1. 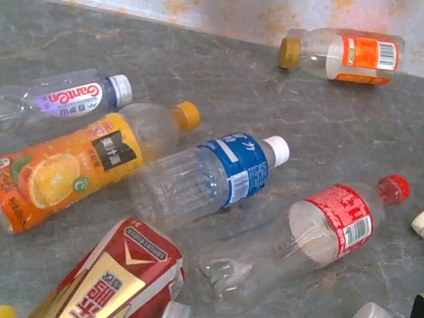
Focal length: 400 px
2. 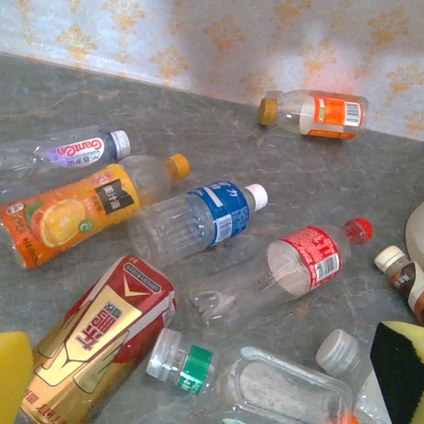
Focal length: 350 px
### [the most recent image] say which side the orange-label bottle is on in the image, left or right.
left

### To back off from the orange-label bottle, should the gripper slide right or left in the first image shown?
right

